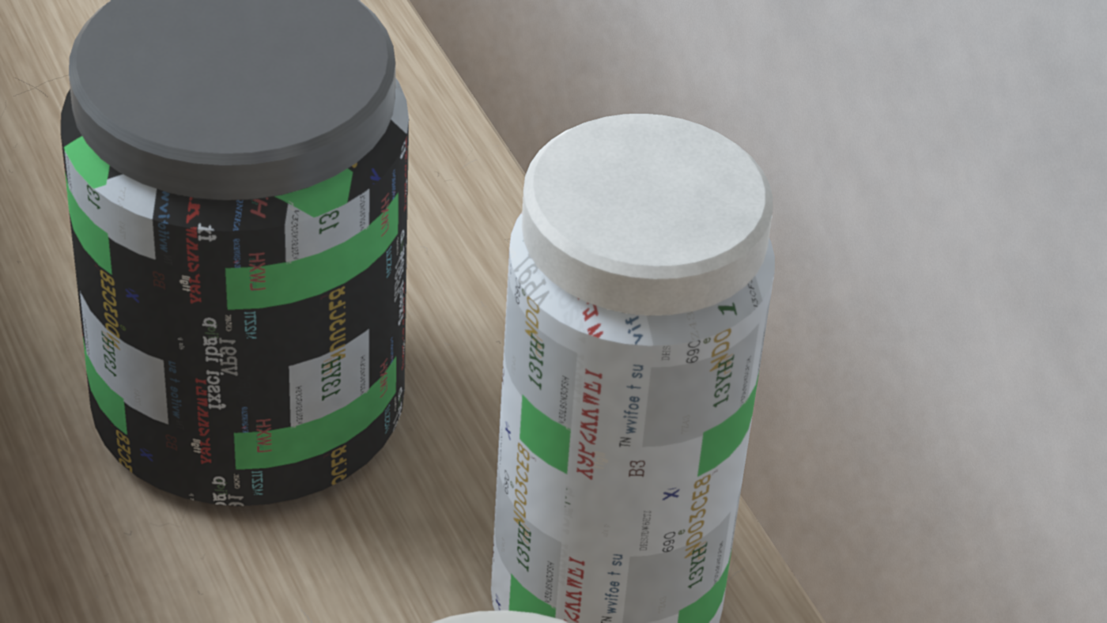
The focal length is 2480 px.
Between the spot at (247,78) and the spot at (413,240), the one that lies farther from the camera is the spot at (413,240).
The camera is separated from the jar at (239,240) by 61cm.
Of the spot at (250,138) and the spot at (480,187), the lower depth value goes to the spot at (250,138).
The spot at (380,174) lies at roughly 62cm from the camera.
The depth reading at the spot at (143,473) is 68cm.
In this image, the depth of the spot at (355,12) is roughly 64cm.
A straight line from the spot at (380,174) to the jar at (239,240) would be 4cm long.
